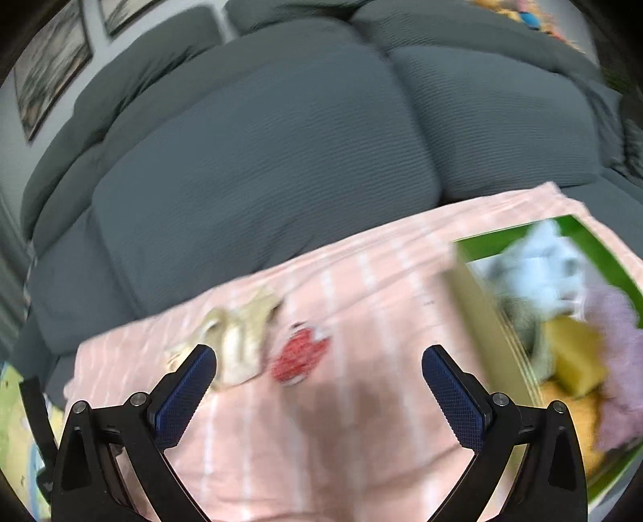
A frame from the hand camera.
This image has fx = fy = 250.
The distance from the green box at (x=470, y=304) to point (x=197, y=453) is 33.5 cm.
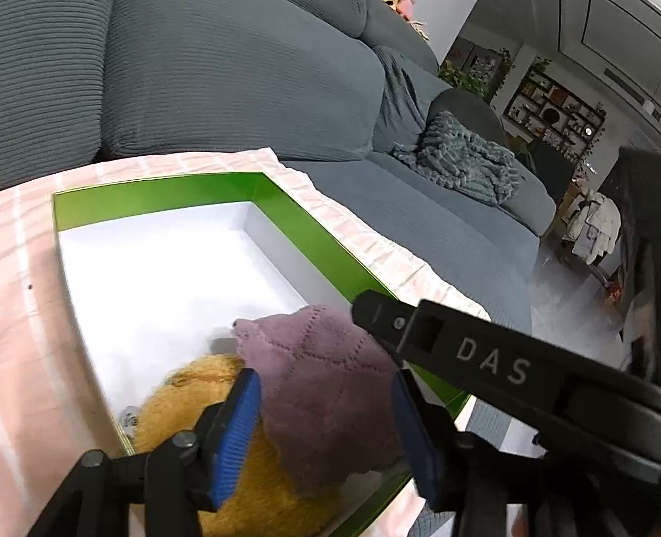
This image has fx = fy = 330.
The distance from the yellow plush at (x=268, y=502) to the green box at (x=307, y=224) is 21.5 cm.
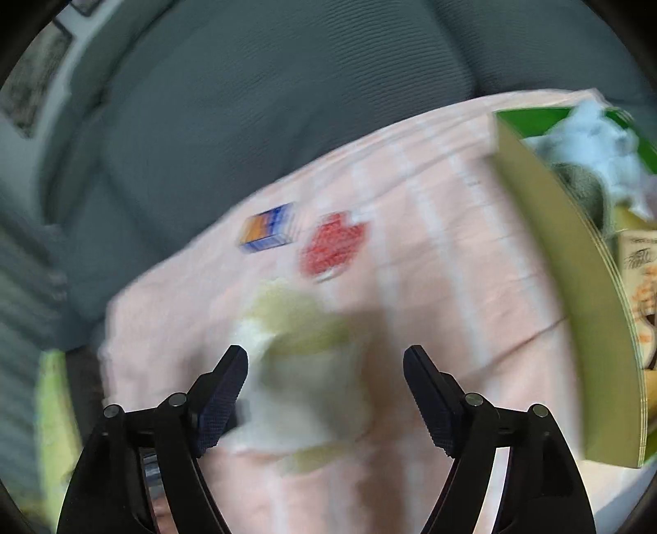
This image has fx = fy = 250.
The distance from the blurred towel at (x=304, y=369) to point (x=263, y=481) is 11.0 cm.
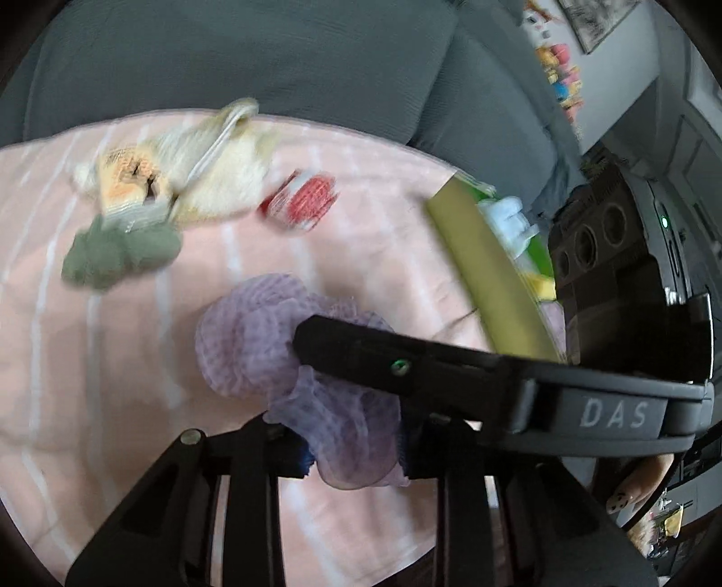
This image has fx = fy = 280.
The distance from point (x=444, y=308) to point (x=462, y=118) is 44.6 cm.
